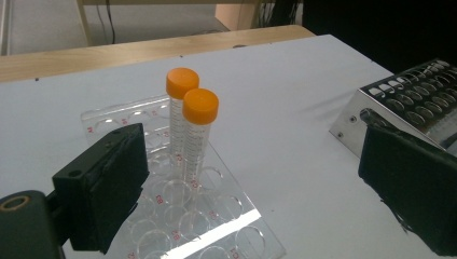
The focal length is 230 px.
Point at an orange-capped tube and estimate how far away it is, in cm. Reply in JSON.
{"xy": [201, 105], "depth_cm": 13.3}
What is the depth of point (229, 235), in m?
0.14
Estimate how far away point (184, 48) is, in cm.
45.2
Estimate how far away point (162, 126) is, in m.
0.18
